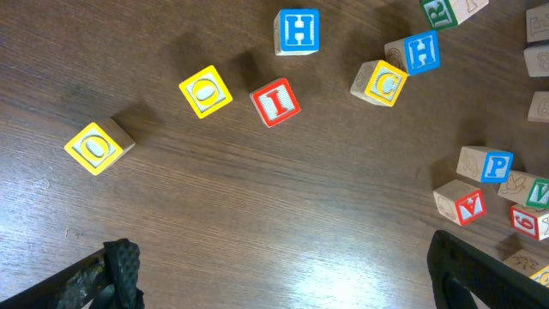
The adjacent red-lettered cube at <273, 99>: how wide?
1.2 inches
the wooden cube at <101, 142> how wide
1.6 inches
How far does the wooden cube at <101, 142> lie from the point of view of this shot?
8.2 inches
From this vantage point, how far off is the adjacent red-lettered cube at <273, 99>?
8.6 inches
